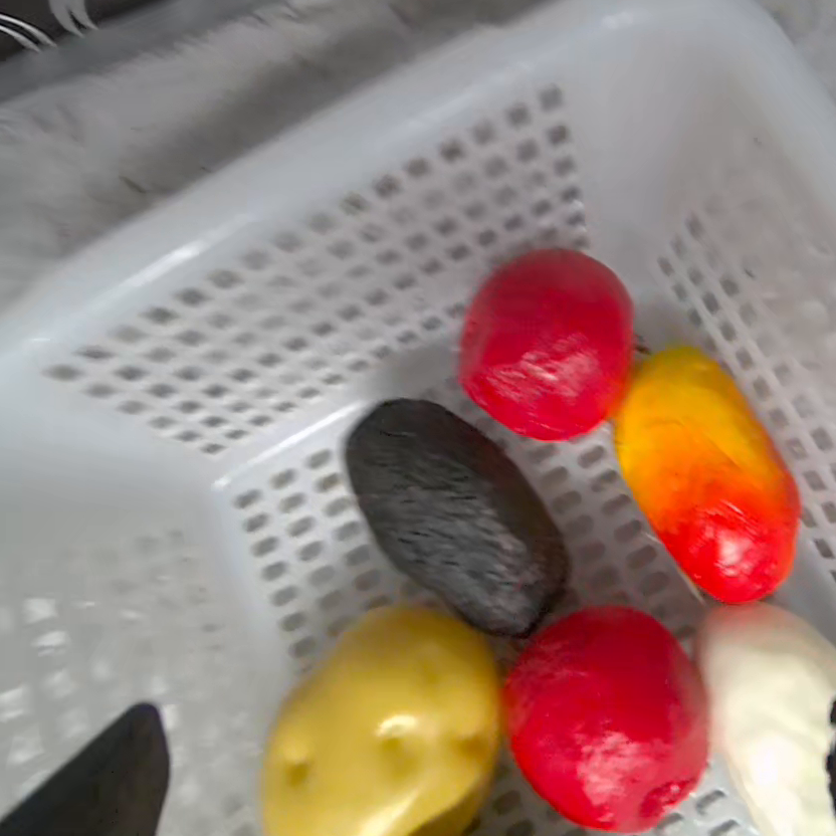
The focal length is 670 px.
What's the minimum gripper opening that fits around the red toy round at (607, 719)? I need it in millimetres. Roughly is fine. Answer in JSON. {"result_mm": 56}
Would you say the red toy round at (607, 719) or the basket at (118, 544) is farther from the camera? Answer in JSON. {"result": "basket"}
